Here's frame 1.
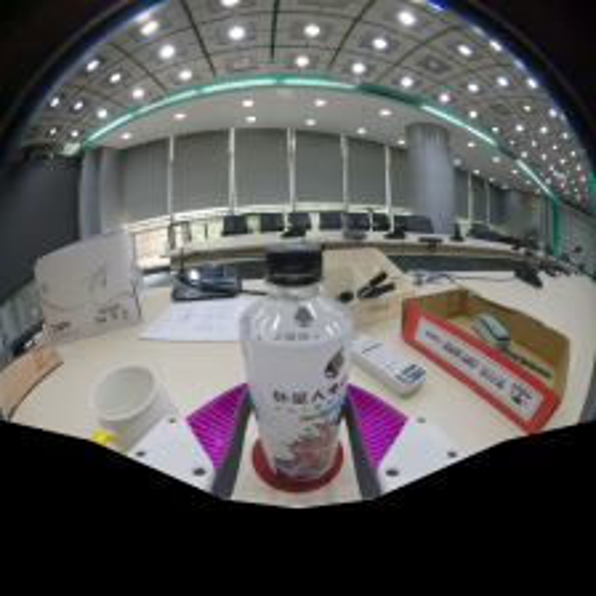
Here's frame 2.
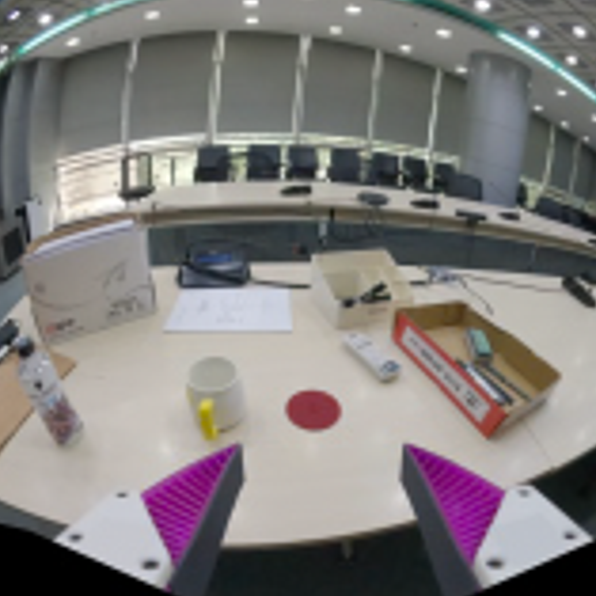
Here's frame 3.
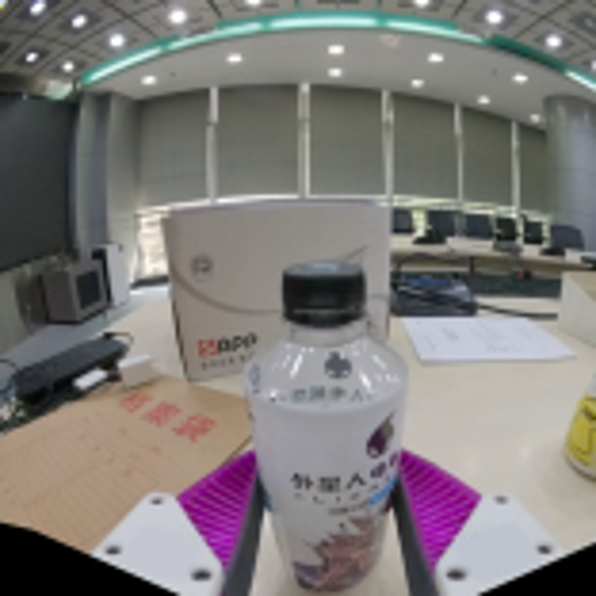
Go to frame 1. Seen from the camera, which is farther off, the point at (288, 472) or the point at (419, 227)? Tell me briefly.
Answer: I think the point at (419, 227).
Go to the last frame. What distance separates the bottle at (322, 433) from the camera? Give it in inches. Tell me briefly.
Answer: 3.7 inches from the camera.
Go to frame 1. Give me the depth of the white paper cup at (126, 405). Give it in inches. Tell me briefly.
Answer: Looks like 6.8 inches.
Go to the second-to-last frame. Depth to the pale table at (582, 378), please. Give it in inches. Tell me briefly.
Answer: 23.3 inches.
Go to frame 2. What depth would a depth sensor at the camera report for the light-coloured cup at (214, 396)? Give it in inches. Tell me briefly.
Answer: That's 17.4 inches.
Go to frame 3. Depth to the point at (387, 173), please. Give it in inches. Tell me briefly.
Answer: About 196.9 inches from the camera.
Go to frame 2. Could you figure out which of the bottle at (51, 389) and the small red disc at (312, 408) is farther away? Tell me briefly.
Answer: I think the small red disc.
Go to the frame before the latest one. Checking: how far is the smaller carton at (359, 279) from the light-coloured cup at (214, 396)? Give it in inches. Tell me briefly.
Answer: The distance is about 19.9 inches.
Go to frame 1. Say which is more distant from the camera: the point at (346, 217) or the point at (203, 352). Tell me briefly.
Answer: The point at (346, 217) is further.
